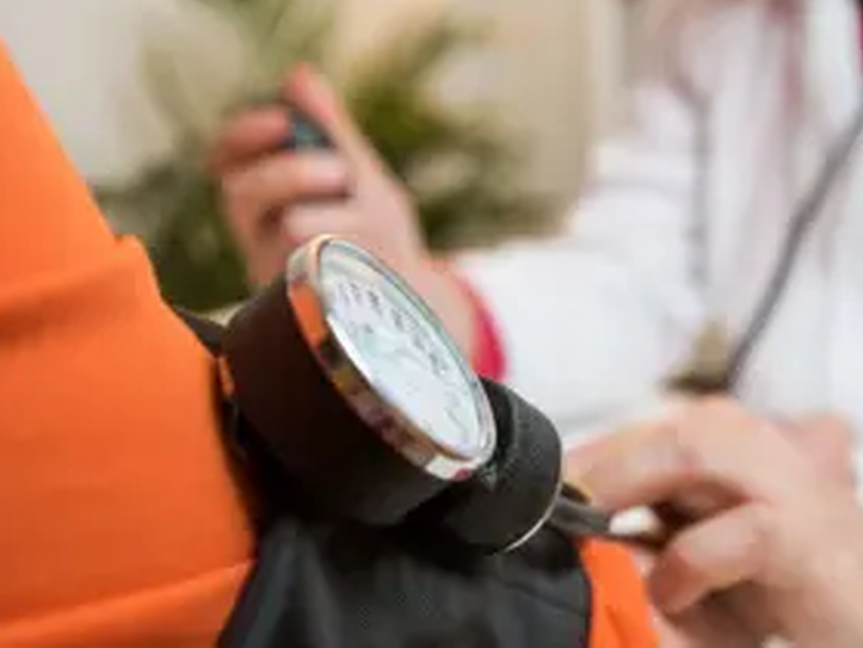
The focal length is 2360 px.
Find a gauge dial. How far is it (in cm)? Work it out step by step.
Pixel: (402, 350)
Opposite edges: (322, 248), (482, 455)
Size in the image = sqrt((482 - 322)^2 + (455 - 248)^2) = 262 px
Real size: about 5.3 cm
Depth = focal length * real size / size in the image = 2360 * 5.3 / 262 = 47.7 cm
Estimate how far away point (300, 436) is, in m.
0.460
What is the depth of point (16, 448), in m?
0.447
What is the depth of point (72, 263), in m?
0.456
